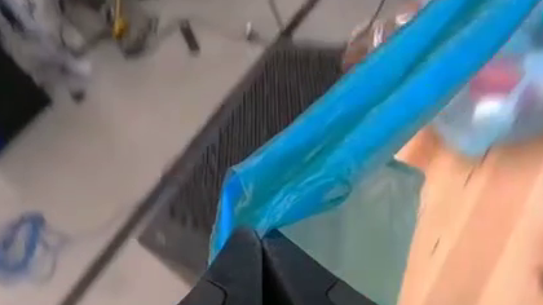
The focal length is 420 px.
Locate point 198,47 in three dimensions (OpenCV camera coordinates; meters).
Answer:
(-0.376, -0.535, 2.136)

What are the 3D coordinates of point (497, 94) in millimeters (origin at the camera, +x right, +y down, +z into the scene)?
(239, -61, 479)

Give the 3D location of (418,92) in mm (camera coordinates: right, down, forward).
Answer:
(45, -18, 137)

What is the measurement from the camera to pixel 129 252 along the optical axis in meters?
1.49

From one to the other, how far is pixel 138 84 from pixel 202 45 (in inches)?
14.82

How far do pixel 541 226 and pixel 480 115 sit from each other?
0.422 feet

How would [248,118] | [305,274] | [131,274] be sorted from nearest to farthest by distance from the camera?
[305,274], [248,118], [131,274]

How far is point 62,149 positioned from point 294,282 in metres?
2.13

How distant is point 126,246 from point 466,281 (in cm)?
133.0

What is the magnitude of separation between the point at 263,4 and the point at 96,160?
3.792 ft

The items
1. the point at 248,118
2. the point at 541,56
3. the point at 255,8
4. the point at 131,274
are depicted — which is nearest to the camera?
the point at 541,56

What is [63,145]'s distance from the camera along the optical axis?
1.97 metres

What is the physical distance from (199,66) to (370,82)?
6.488 feet

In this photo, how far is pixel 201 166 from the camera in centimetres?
86.8

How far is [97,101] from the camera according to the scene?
2.10m

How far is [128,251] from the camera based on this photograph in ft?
4.90

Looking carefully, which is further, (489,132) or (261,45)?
(261,45)

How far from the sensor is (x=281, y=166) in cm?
12.5

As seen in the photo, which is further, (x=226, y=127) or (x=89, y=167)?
(x=89, y=167)

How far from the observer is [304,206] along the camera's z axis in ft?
0.40

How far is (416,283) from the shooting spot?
435mm

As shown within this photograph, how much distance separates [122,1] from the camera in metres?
2.57
